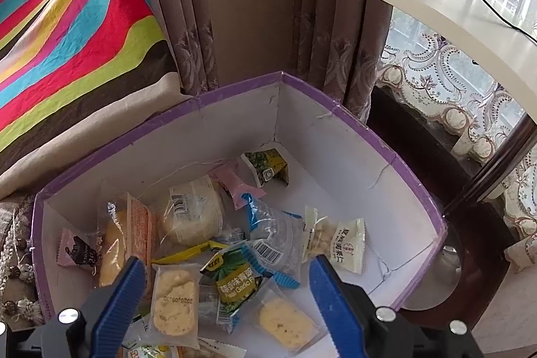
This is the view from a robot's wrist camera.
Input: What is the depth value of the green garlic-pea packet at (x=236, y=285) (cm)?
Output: That's 24.0 centimetres.
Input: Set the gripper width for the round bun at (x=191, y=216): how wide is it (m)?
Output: Best guess: 0.062 metres.
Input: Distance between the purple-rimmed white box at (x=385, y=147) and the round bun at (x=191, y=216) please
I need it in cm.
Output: ~19.7 centimetres
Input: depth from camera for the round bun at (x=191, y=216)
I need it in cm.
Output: Maybe 26.9 centimetres.
